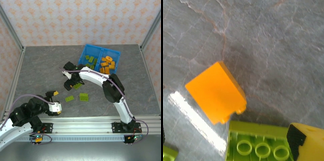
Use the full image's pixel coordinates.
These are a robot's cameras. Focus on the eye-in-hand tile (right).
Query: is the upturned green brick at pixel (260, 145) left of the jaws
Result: no
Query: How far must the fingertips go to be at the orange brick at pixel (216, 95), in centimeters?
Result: 2.5 cm
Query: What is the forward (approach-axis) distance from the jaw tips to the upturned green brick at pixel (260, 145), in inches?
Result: 0.4 in
